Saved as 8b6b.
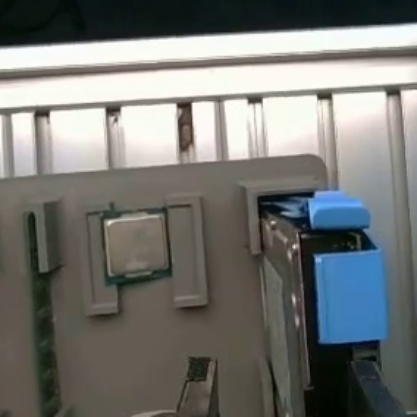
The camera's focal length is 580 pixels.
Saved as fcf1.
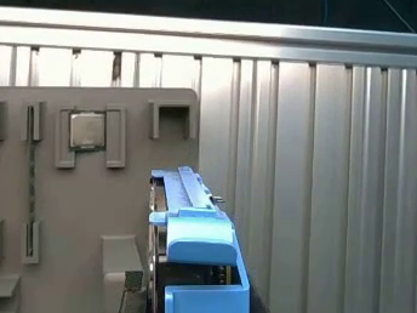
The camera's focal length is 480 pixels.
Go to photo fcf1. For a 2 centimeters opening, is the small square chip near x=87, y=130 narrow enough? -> no
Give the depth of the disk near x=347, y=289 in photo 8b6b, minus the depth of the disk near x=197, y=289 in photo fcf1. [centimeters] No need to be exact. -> 6 centimeters
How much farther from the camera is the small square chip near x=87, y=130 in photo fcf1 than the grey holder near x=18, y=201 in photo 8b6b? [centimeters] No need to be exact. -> 14 centimeters
